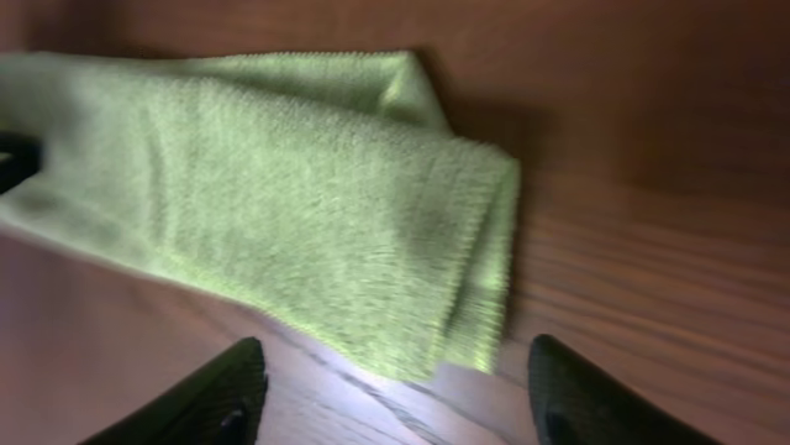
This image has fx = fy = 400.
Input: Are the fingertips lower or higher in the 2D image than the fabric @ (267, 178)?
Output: Lower.
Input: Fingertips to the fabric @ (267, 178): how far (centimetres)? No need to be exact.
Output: About 10 cm.
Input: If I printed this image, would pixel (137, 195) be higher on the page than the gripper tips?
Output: Yes.
